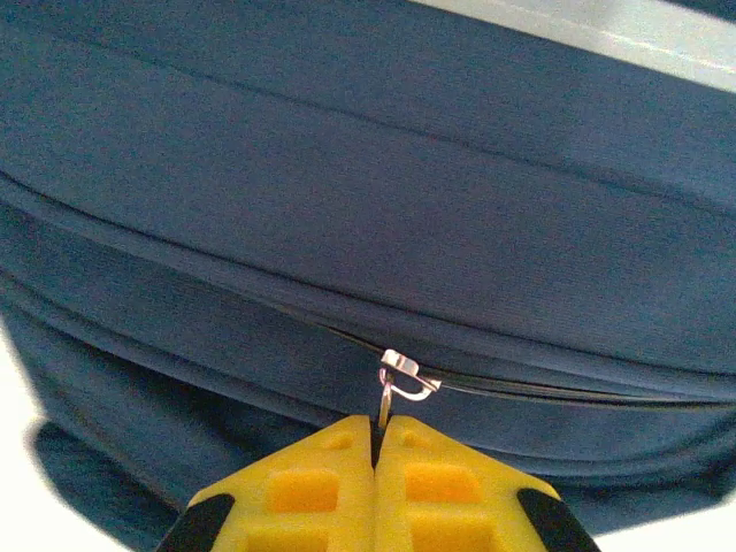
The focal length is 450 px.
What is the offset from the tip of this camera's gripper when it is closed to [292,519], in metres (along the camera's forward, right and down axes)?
(-0.035, -0.012, -0.003)

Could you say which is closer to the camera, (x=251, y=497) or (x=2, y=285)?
(x=251, y=497)

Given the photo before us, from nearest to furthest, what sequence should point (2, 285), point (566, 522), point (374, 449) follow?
point (566, 522) < point (374, 449) < point (2, 285)

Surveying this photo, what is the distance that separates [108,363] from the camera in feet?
0.513

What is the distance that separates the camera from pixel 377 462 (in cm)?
7.4

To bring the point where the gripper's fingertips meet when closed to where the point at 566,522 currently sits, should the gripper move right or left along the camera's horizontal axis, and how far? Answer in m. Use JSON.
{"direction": "right", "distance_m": 0.023}

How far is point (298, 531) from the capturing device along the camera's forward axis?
0.059m

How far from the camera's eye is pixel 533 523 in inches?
2.21

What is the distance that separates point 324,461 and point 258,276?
0.211 ft

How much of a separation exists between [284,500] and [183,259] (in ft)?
0.260

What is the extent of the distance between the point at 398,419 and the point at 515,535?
0.118 ft

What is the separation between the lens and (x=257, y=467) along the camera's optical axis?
0.072m

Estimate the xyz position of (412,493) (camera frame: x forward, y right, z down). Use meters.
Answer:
(0.071, 0.007, 0.034)

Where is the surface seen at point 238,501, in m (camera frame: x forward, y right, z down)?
(0.062, -0.018, 0.031)

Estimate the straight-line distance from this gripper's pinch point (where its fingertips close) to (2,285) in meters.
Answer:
0.138

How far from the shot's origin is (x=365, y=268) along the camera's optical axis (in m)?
0.121

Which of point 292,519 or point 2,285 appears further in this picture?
point 2,285

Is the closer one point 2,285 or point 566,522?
point 566,522

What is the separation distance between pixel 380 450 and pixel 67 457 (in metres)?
0.164

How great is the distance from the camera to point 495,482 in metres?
0.066

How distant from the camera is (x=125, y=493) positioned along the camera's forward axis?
7.06 inches

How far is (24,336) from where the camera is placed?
0.155m

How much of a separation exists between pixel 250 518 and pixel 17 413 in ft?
0.570

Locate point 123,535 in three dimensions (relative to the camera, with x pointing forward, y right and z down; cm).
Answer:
(17.8, -9.8, 10.4)

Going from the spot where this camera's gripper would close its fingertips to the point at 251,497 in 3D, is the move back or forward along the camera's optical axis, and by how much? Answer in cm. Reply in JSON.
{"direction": "back", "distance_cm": 3.0}

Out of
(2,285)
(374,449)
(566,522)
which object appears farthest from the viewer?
(2,285)

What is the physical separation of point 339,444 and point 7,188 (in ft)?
0.411
